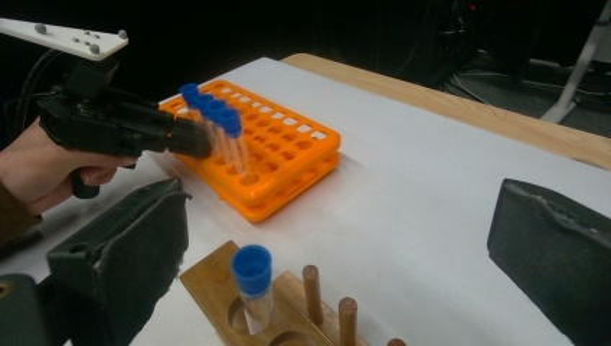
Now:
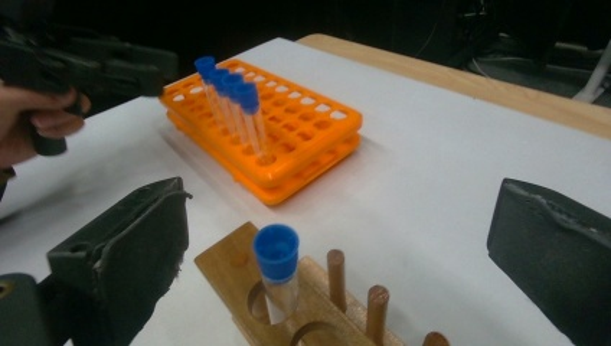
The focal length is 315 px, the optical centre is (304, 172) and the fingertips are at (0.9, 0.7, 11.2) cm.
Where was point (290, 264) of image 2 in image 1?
[264, 280]
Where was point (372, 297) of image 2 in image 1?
[342, 309]
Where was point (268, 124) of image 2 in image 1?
[252, 145]
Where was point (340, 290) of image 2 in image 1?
[316, 302]
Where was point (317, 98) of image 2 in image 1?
[299, 119]
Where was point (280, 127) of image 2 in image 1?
[263, 147]
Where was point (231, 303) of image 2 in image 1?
[213, 317]
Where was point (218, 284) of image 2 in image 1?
[201, 300]
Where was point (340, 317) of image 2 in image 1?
[312, 328]
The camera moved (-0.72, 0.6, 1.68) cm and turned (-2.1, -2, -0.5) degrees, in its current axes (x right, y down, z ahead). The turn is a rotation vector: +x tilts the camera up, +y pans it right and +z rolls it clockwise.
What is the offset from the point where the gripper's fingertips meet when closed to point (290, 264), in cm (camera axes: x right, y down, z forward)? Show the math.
In image 1: (264, 280)
Lens distortion: small, but the shift is too small to rely on once the turn is undone
Depth by eye ≈ 10.9 cm
Right of the camera = (x - centre x) × depth / focal length = (290 - 304) × 10.9 / 315 = -0.5 cm
Down from the camera = (y - centre y) × depth / focal length = (264 - 172) × 10.9 / 315 = 3.2 cm
From the fingertips = (right, down, depth) - fingertips = (-0.5, 3.2, 10.9) - (0.9, 0.7, 11.2) = (-1.4, 2.5, -0.3) cm
Is that point where the fingertips would close? no
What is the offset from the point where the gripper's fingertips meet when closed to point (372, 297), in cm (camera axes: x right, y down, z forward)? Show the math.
In image 1: (342, 309)
Lens distortion: small
Corrected for the turn = (342, 309) rotated by (2.1, 2, 0.5) degrees = (351, 296)
Disparity in x = 351 - 372 = -21 px
Pixels from centre = 351 - 304 = 47 px
Depth = (focal length × move right - pixels from centre × move ahead) / disparity = (315 × (-0.72) - 47 × 1.68) / (-21) = (-226.8 - 78.96) / (-21) = -305.76 / (-21) = 14.6 cm
Right of the camera = (x - centre x) × depth / focal length = (372 - 304) × 14.6 / 315 = 3.2 cm
Down from the camera = (y - centre y) × depth / focal length = (297 - 172) × 14.6 / 315 = 5.8 cm
From the fingertips = (right, down, depth) - fingertips = (3.2, 5.8, 14.6) - (0.9, 0.7, 11.2) = (2.3, 5.1, 3.4) cm
Is that point where the fingertips would close? no
